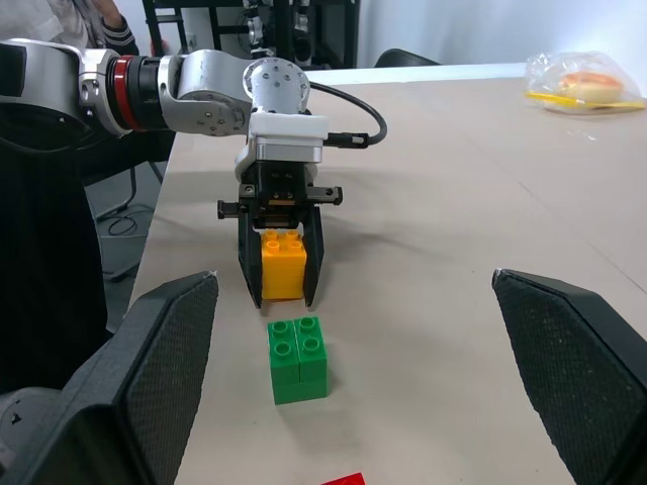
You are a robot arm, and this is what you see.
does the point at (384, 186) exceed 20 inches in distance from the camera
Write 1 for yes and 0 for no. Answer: 0
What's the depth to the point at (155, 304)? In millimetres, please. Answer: Roughly 74 millimetres.
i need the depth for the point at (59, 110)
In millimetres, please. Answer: Roughly 294 millimetres.
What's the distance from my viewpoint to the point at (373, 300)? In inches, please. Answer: Roughly 11.4 inches.
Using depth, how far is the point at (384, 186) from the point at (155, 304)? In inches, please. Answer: Roughly 14.6 inches.
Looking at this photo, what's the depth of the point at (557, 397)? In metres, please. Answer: Roughly 0.076 metres.
